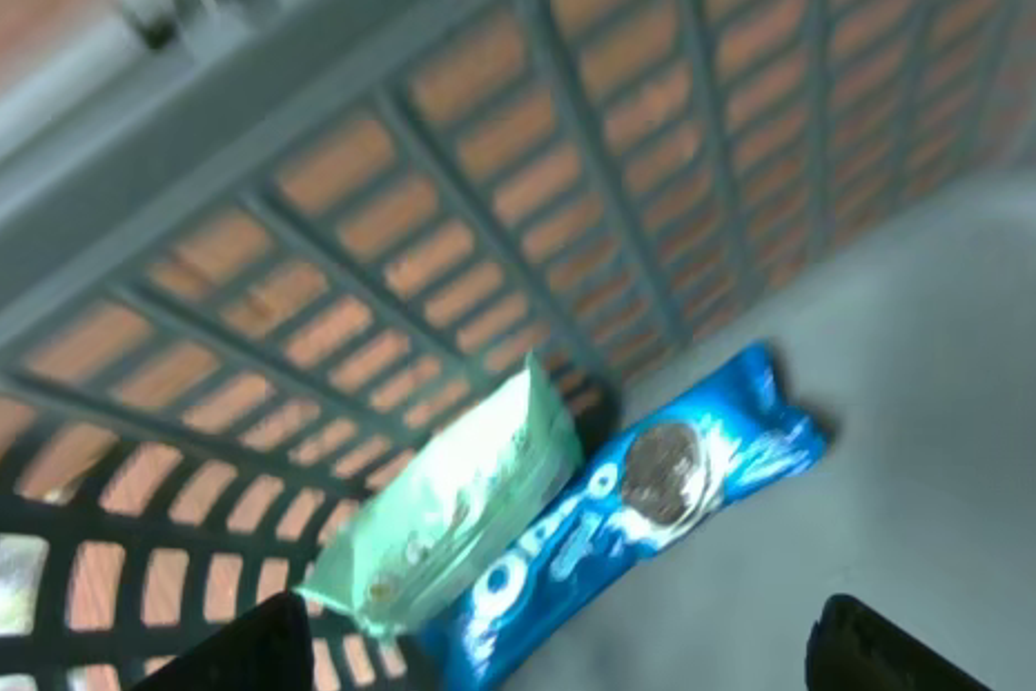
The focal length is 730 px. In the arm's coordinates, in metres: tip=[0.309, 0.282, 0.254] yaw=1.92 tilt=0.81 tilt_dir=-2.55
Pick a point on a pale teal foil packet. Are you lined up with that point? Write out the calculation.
Pale teal foil packet: at (477, 482)
Spot straight below the gripper: (686, 628)
Offset right in the picture ≈ -0.068 m
Offset up in the picture ≈ 0.051 m
Picture right, in the arm's axes = (cos(yaw), sin(yaw)) = (cos(1.92), sin(1.92)) = (-0.342, 0.940)
Picture up, in the arm's axes = (-sin(yaw), cos(yaw)) = (-0.940, -0.342)
Move = offset right · picture right + offset up · picture up = -0.068 · (-0.342, 0.940) + 0.051 · (-0.940, -0.342) = (-0.025, -0.081) m
Target = tip + move = (0.309, 0.282) + (-0.025, -0.081) = (0.284, 0.201) m
Length of the move = √((-0.025)² + (-0.081)²) = 0.085 m
Lined up (within 0.02 m)? 0.085 ≥ 0.02, so no
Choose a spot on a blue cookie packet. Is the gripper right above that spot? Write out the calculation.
Blue cookie packet: at (725, 438)
Spot straight below the gripper: (686, 628)
Offset right in the picture ≈ 0.022 m
Offset up in the picture ≈ 0.074 m
Picture right, in the arm's axes = (cos(yaw), sin(yaw)) = (cos(1.92), sin(1.92)) = (-0.342, 0.940)
Picture up, in the arm's axes = (-sin(yaw), cos(yaw)) = (-0.940, -0.342)
Move = offset right · picture right + offset up · picture up = 0.022 · (-0.342, 0.940) + 0.074 · (-0.940, -0.342) = (-0.077, -0.005) m
Target = tip + move = (0.309, 0.282) + (-0.077, -0.005) = (0.232, 0.277) m
Length of the move = √((-0.077)² + (-0.005)²) = 0.077 m
Lined up (within 0.02 m)? 0.077 ≥ 0.02, so no
